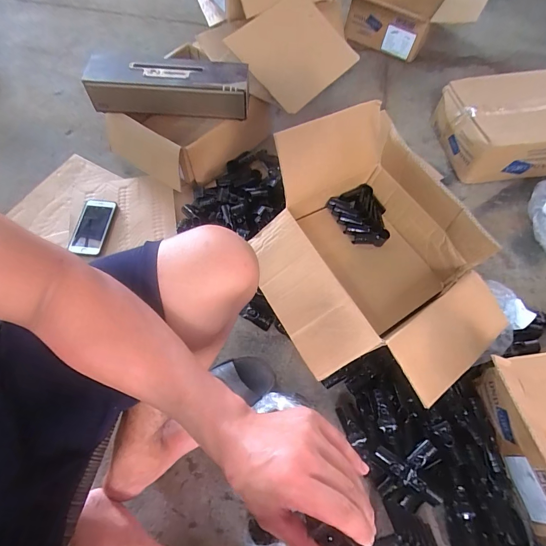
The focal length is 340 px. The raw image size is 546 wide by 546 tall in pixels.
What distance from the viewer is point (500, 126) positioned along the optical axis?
1.022 meters

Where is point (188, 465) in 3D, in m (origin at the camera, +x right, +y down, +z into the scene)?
(-0.160, 0.364, 0.651)

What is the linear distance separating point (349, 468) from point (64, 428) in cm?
36.2

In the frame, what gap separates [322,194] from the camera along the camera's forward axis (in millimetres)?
748

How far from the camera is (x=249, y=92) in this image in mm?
968

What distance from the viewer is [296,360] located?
0.740 meters

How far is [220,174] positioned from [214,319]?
2.137 ft

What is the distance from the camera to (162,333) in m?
0.361

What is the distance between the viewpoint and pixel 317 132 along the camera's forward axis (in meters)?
0.649

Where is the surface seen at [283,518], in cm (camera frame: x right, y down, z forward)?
(0.9, 20.9, 29.4)

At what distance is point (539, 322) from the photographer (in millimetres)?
802

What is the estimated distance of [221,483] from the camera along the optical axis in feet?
2.100

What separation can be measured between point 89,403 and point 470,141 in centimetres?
109.6

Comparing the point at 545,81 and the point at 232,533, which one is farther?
the point at 545,81

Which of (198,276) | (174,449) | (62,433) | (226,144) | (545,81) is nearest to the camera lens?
(198,276)

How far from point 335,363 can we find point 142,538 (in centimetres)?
41.5

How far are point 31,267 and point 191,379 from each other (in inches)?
7.14

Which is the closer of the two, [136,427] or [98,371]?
[98,371]

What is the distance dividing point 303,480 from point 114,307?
0.779 ft

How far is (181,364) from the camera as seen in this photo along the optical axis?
0.349 metres

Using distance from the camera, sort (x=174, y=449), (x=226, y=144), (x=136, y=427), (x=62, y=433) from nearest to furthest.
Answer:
(x=62, y=433)
(x=136, y=427)
(x=174, y=449)
(x=226, y=144)

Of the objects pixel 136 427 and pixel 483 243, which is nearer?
pixel 136 427

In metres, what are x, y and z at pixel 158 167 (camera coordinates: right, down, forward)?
(-0.327, -0.300, 0.975)
